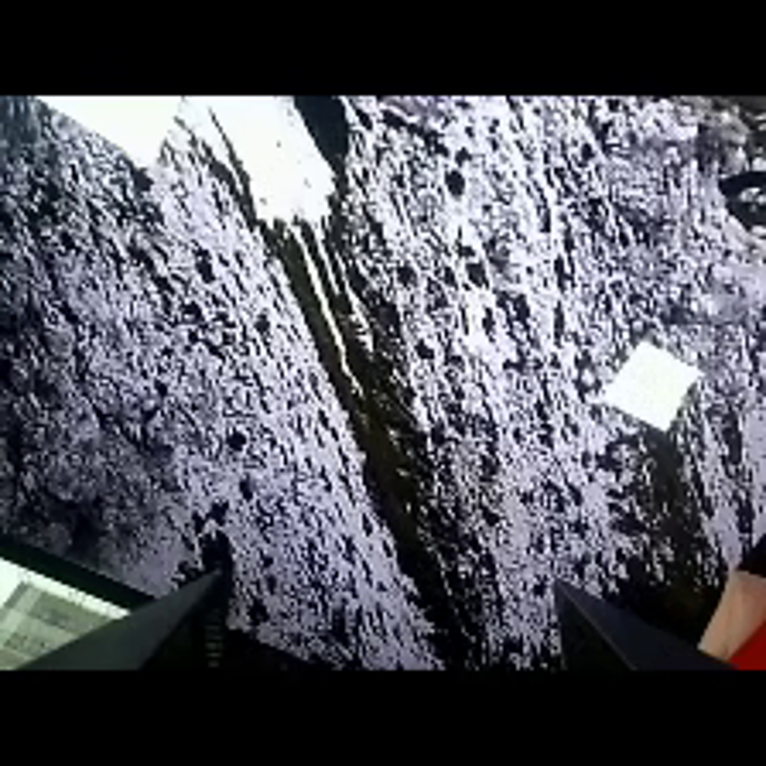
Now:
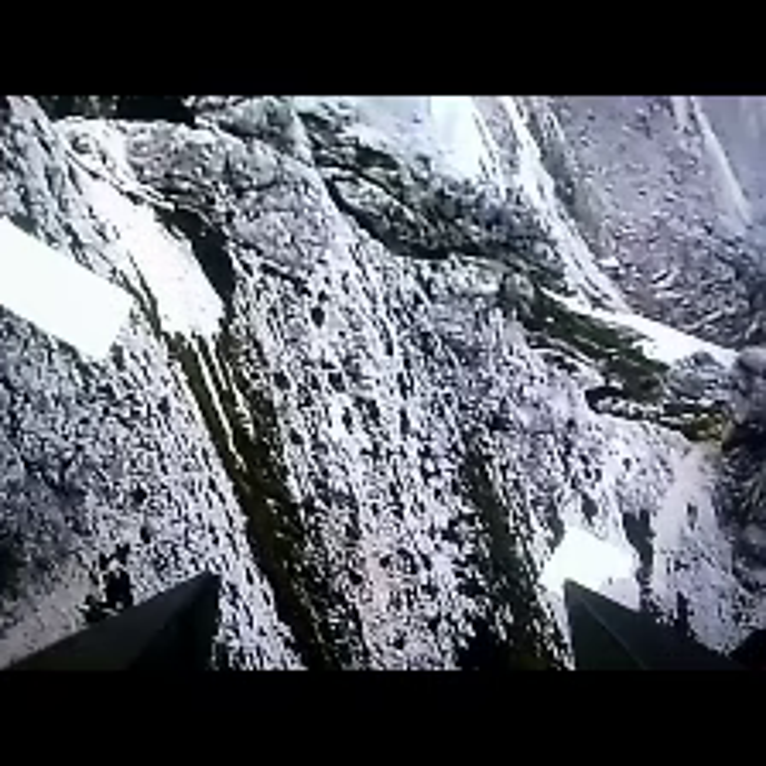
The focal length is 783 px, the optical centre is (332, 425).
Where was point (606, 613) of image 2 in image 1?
on the gripper
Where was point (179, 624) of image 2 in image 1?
on the gripper
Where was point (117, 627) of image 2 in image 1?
on the gripper
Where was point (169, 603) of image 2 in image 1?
on the gripper
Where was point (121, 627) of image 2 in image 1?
on the gripper
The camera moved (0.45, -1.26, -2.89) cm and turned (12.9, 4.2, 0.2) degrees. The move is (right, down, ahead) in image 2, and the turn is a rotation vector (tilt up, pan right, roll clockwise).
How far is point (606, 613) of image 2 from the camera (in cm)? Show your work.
In image 1: it moves with the camera, so can't triangulate
Estimated depth ≈ 13.7 cm
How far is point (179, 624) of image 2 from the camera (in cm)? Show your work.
In image 1: it moves with the camera, so can't triangulate
Estimated depth ≈ 13.5 cm
